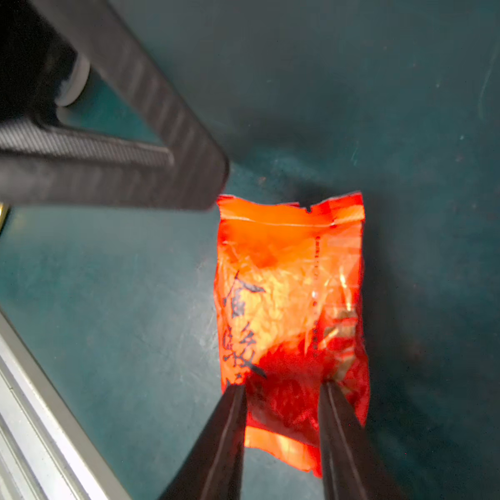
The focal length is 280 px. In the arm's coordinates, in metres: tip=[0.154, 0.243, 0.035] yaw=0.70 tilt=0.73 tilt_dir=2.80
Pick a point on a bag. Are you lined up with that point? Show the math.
Bag: pixel (287, 283)
Where the gripper would land, going straight down: (273, 405)
Gap right in the picture ≈ 0.008 m
Gap up in the picture ≈ 0.038 m
Picture right, in the arm's axes = (cos(yaw), sin(yaw)) = (cos(0.70), sin(0.70)) = (0.765, 0.644)
Picture up, in the arm's axes = (-sin(yaw), cos(yaw)) = (-0.644, 0.765)
Move = gap right × picture right + gap up × picture up = 0.008 × (0.765, 0.644) + 0.038 × (-0.644, 0.765) = (-0.018, 0.034) m
New position = tip + move = (0.154, 0.243) + (-0.018, 0.034) = (0.136, 0.277) m
Distance to move = √((-0.018)² + 0.034²) = 0.038 m
Lined up (within 0.02 m)? 0.038 ≥ 0.02, so no
